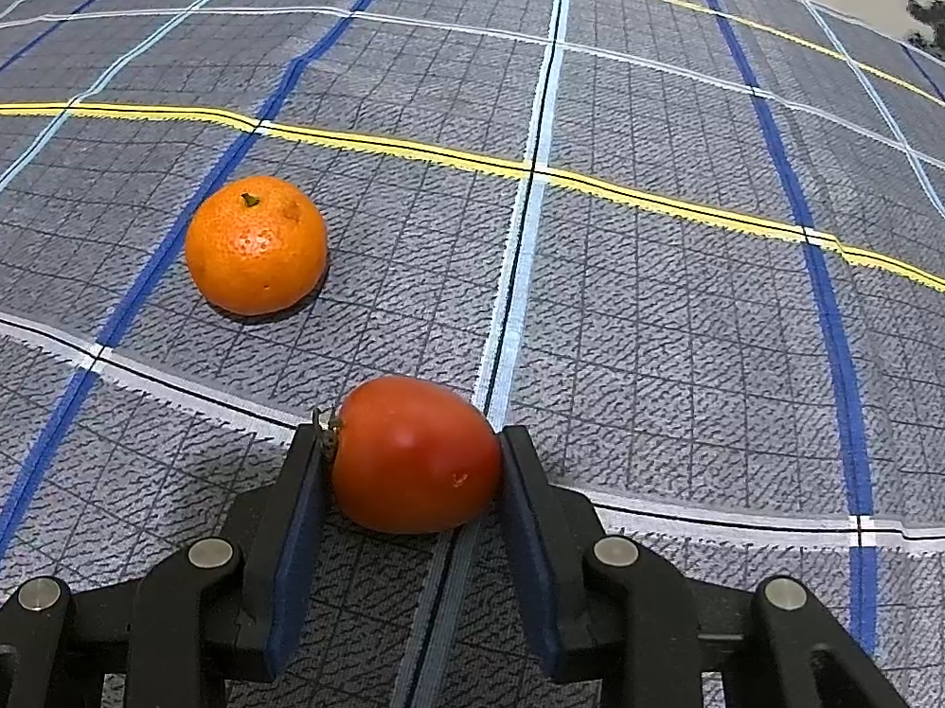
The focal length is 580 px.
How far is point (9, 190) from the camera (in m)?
0.194
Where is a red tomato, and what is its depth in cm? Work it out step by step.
Location: (415, 452)
Endpoints: (334, 451), (500, 463)
Size in the image = sqrt((500 - 334)^2 + (463 - 451)^2) = 166 px
Physical size ≈ 3.1 cm
Depth = focal length * physical size / size in the image = 580 * 3.1 / 166 = 10.8 cm
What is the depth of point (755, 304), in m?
0.155
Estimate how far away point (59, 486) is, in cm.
12.0
